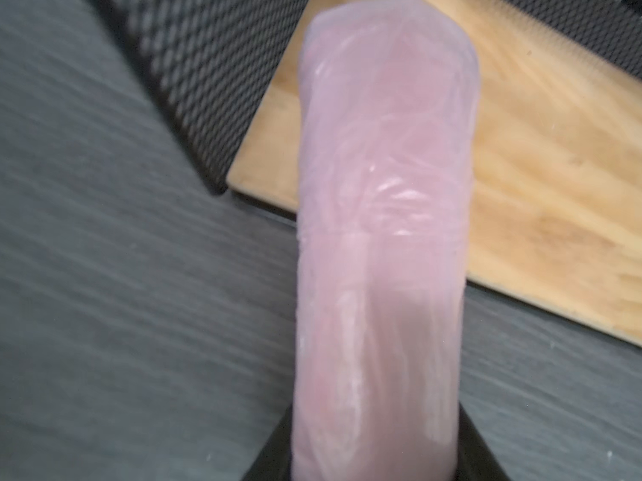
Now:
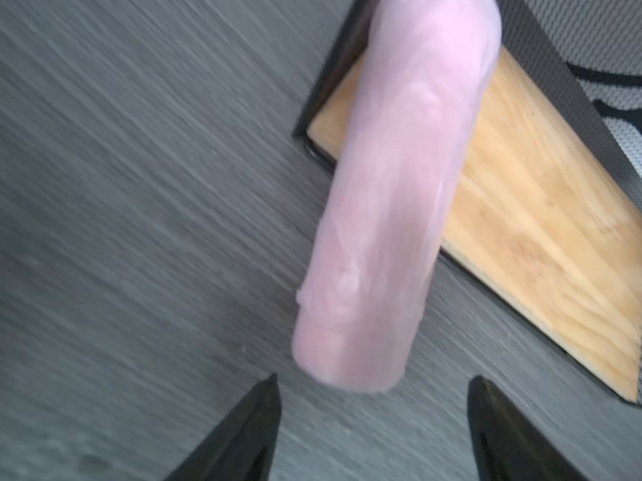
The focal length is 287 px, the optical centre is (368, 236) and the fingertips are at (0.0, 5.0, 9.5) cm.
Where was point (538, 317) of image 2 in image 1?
[589, 316]
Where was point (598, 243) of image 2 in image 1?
out of view
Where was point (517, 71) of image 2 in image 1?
[497, 5]
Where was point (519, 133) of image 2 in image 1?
[514, 85]
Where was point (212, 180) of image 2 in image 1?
[136, 276]
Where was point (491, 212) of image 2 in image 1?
[491, 202]
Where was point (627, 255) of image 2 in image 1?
out of view
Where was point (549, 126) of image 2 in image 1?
[557, 61]
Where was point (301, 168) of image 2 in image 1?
[239, 227]
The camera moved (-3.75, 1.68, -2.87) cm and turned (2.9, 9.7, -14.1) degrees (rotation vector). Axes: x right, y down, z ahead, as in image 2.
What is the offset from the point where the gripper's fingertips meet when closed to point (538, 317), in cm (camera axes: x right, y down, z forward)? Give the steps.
In image 1: (589, 316)
Lens distortion: small
Without the rotation = (589, 316) rotated by (-2.9, -9.7, 14.1) degrees = (499, 365)
Shift in y = 365 - 317 = 48 px
Pixels from centre = 365 - 236 = 129 px
Depth = (focal length * move down - pixels from centre * move ahead) / shift = (287 * 1.68 - 129 * (-2.87)) / 48 = (482.16 - (-370.23)) / 48 = 852.39 / 48 = 17.8 cm
Right of the camera ≈ 10.6 cm
Down from the camera ≈ 4.7 cm
Offset = (right, down, depth) - fingertips = (10.6, 4.7, 17.8) - (0.0, 5.0, 9.5) = (10.6, -0.3, 8.3) cm
Between the fingers? no
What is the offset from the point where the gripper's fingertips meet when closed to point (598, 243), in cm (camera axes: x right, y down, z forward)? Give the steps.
In image 1: out of view, so can't triangulate
Depth by eye ≈ 21.6 cm
Right of the camera = (x - centre x) * depth / focal length = (598 - 368) * 21.6 / 287 = 17.3 cm
Down from the camera = (y - centre y) * depth / focal length = (243 - 236) * 21.6 / 287 = 0.5 cm
Offset = (right, down, depth) - fingertips = (17.3, 0.5, 21.6) - (0.0, 5.0, 9.5) = (17.3, -4.5, 12.1) cm
Between the fingers? no
